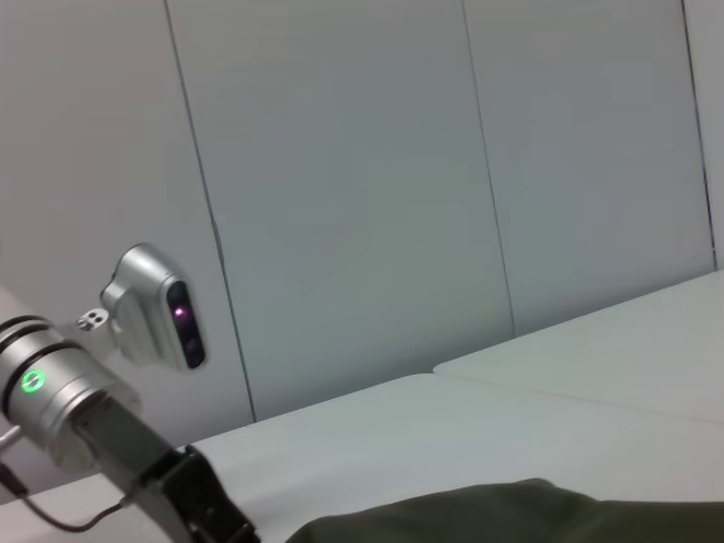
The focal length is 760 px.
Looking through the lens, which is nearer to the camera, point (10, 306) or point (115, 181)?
point (10, 306)

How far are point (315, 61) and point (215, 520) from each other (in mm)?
641

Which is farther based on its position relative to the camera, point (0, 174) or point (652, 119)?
point (652, 119)

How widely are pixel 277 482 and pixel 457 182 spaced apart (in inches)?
20.65

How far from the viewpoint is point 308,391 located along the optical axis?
36.27 inches

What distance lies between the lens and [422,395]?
2.690 ft

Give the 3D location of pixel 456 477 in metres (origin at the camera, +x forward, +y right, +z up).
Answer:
(0.566, 0.070, -0.153)

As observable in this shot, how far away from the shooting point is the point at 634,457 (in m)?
0.54

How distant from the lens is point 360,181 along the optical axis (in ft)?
3.13

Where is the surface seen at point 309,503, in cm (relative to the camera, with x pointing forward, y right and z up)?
(57.2, -3.9, -17.3)

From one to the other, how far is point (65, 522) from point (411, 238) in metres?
0.53

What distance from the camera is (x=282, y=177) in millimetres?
909

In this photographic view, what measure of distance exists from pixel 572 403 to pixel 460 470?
167mm

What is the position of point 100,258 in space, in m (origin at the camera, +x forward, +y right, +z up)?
(0.818, -0.275, 0.013)

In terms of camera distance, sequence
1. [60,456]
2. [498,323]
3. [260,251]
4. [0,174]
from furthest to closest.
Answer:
[498,323] > [260,251] > [0,174] > [60,456]

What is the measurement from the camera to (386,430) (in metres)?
0.72

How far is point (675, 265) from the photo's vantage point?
1191 millimetres

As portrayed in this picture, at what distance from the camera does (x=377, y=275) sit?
0.96m

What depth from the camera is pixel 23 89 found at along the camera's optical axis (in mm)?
787

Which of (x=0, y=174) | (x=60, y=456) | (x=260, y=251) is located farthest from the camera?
(x=260, y=251)

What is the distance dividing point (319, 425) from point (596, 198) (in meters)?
0.58

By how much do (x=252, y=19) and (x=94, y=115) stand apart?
8.40 inches
